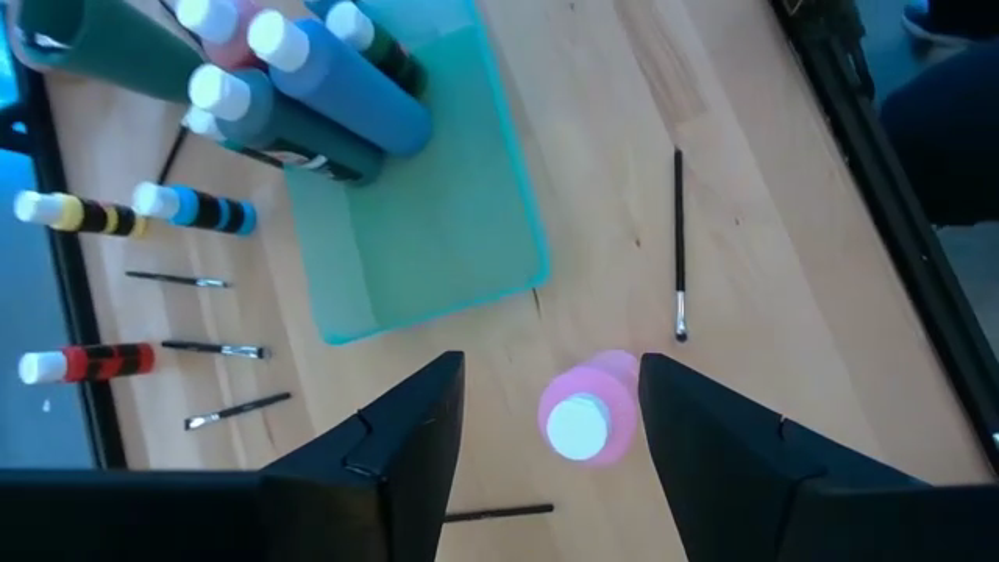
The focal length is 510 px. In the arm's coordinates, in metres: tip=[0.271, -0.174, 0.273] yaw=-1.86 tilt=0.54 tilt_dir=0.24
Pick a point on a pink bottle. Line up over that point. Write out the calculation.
Pink bottle: pixel (587, 408)
Going straight down, the gripper lands at: (630, 353)
Gap right in the image ≈ -0.009 m
Gap up in the image ≈ -0.022 m
Image right, in the arm's axes = (cos(yaw), sin(yaw)) = (cos(-1.86), sin(-1.86)) = (-0.285, -0.958)
Image up, in the arm's axes = (-sin(yaw), cos(yaw)) = (0.958, -0.285)
Move = gap right · image right + gap up · image up = -0.009 · (-0.285, -0.958) + (-0.022) · (0.958, -0.285) = (-0.019, 0.015) m
New position = tip + move = (0.271, -0.174) + (-0.019, 0.015) = (0.252, -0.159) m
Distance to move = √((-0.019)² + 0.015²) = 0.024 m
Lined up before the move (within 0.02 m)? 0.024 ≥ 0.02, so no
